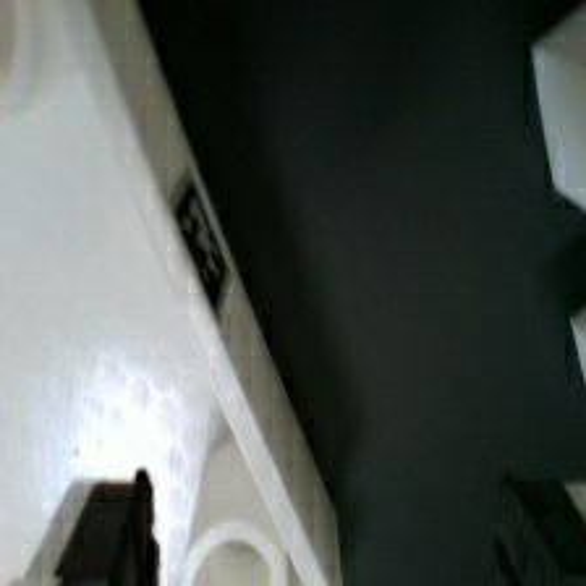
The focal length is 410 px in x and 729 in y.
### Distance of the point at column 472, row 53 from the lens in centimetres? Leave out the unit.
12.9

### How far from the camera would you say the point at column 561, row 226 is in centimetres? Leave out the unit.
14.2

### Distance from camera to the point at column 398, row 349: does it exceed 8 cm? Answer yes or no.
yes

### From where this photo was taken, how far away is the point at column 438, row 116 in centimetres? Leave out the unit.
13.3

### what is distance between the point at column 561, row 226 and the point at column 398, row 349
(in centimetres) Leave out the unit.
5.9

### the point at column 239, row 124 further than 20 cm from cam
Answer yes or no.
no

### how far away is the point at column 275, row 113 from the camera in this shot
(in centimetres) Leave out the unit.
13.2

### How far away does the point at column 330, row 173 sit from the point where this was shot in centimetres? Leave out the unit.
13.6

